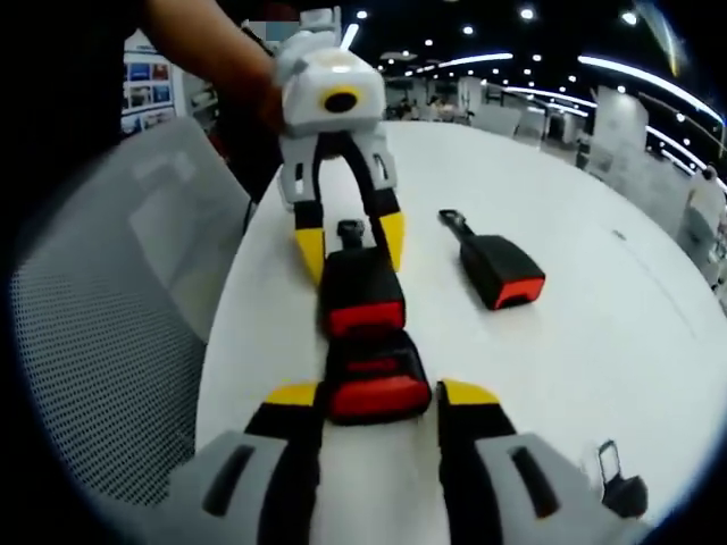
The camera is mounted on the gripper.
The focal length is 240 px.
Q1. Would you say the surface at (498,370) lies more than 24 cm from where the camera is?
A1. no

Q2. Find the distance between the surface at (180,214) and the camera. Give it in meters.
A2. About 0.180 m from the camera.

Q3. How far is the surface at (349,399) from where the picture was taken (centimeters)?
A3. The depth is 9.7 cm.

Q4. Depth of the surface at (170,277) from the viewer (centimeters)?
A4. Around 15.4 cm.

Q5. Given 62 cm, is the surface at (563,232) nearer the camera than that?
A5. yes

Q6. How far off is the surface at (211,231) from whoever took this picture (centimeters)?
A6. Close to 22.5 cm.

